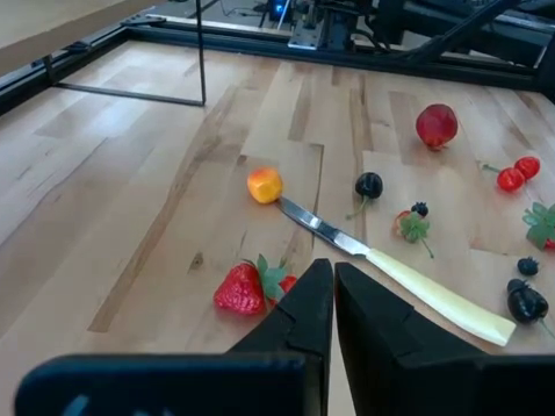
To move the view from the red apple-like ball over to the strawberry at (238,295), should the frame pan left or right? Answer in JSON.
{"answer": "left"}

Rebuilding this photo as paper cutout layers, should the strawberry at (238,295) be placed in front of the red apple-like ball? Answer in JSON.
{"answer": "yes"}

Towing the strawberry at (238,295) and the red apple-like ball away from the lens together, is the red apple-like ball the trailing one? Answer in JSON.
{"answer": "no"}

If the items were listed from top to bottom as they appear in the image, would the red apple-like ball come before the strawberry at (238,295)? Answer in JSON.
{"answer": "yes"}

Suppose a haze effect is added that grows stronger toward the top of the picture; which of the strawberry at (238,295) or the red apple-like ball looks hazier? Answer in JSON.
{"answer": "the red apple-like ball"}

